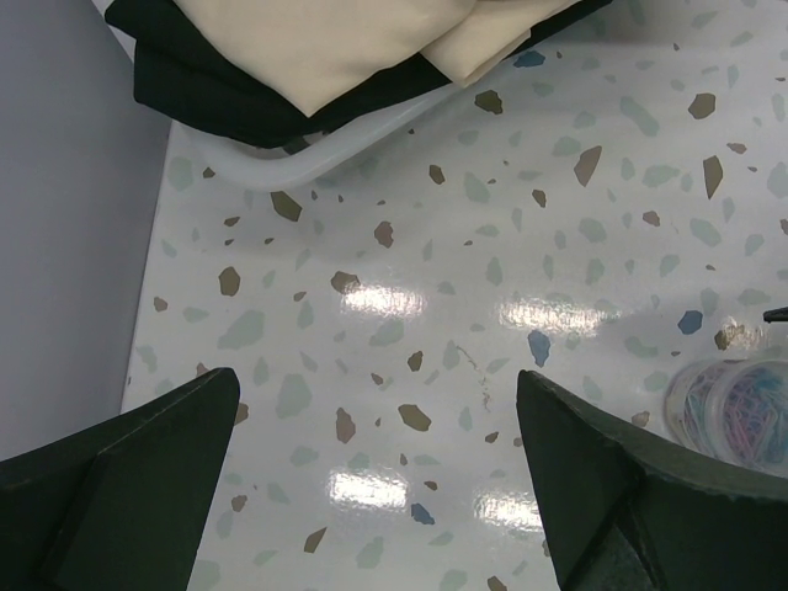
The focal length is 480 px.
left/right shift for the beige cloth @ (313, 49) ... left by 0.023 m
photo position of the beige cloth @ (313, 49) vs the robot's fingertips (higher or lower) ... higher
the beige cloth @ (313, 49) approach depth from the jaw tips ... 0.101 m
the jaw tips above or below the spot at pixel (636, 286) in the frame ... below
